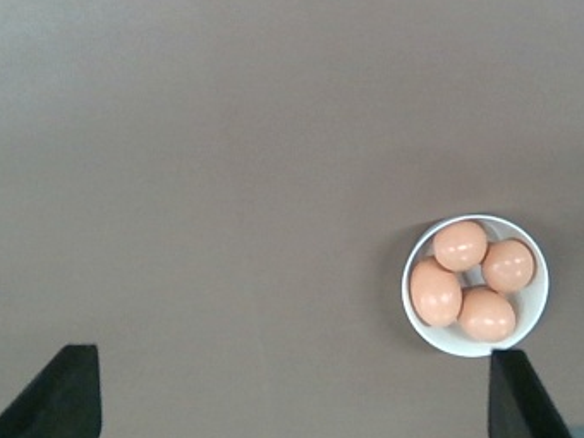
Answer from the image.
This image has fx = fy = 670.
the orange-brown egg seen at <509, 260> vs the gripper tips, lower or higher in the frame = higher
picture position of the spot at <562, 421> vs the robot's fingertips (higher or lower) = lower
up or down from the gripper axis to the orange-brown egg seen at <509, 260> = down
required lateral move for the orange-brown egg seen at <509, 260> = right
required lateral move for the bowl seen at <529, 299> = right
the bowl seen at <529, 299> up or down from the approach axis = down
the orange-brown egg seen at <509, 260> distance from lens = 53.5 centimetres
